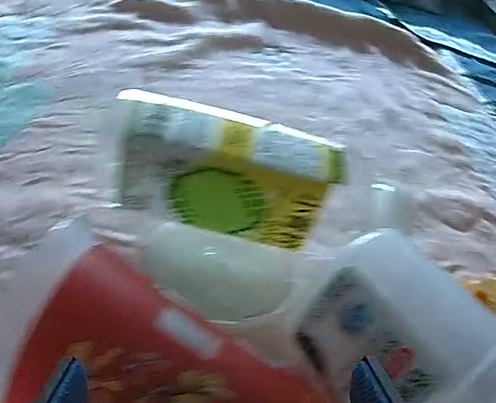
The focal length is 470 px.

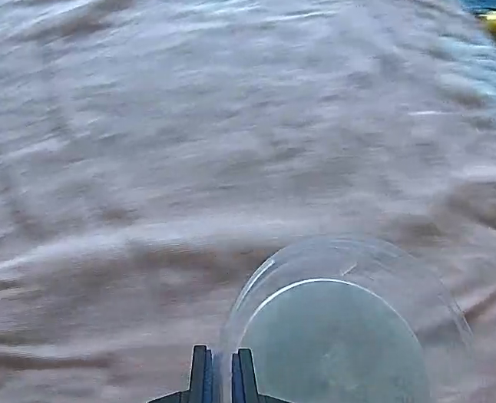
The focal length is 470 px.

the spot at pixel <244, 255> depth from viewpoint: 0.192m
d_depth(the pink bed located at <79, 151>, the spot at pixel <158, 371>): 0.049m
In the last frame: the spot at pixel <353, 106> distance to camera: 0.265m
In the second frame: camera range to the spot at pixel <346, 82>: 0.277m
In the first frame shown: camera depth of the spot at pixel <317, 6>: 0.515m
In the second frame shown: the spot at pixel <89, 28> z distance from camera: 0.258m
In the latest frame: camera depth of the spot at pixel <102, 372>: 0.152m
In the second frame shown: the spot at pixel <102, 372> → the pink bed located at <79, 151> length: 0.102m
